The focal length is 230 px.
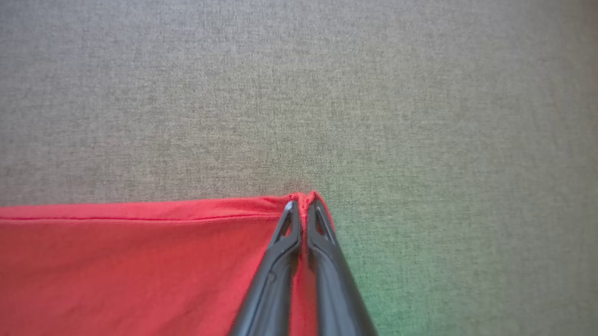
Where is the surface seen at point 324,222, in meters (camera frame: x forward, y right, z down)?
(0.086, 0.010, 0.013)

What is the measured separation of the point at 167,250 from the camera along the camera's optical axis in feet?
0.313

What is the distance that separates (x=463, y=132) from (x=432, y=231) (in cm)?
5.2

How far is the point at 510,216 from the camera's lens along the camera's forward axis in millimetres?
110

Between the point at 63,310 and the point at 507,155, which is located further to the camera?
the point at 507,155

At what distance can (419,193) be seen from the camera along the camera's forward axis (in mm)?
107

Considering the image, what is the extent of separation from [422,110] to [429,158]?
24 mm

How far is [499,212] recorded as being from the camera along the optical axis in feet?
0.359

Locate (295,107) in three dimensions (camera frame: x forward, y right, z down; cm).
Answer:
(10.7, -0.2, -3.7)

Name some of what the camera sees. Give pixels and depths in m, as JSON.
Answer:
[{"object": "red hem", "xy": [140, 209], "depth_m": 0.096}]

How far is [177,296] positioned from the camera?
0.094m

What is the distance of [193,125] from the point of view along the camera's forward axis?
10.3 centimetres

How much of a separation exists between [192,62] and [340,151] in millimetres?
81

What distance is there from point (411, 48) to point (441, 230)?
91 mm

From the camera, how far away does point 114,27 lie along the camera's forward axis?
0.108 meters

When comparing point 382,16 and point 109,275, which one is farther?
point 382,16

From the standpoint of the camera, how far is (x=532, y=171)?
112mm
